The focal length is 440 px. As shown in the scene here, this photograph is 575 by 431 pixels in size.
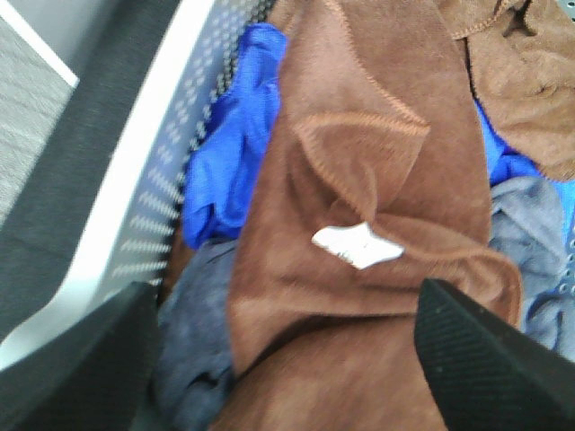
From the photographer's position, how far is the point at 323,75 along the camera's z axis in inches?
9.74

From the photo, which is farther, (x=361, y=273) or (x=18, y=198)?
(x=18, y=198)

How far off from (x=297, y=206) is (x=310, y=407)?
9.7 cm

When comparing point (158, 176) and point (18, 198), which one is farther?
point (18, 198)

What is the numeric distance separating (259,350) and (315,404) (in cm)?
3.9

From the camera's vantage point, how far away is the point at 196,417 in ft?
0.846

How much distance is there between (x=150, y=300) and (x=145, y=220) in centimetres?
9.5

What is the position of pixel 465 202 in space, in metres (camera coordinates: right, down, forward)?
(0.108, 0.004, 0.267)

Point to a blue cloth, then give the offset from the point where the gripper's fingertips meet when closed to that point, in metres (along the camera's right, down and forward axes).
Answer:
(230, 153), offset (-0.032, -0.056, 0.134)

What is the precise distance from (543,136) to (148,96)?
0.799ft

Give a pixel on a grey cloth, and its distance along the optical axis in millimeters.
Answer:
(192, 341), 255 millimeters

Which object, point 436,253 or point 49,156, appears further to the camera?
point 49,156

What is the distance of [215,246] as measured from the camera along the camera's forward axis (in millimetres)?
253

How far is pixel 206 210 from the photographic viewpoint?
10.17 inches

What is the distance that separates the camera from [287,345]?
225 mm

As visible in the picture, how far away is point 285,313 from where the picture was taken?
224mm

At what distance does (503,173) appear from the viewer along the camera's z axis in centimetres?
31.3

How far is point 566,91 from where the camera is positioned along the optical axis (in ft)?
0.928

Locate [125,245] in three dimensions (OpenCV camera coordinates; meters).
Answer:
(-0.066, 0.020, 0.182)

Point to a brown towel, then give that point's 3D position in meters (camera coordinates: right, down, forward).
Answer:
(359, 225), at (0.030, 0.012, 0.181)
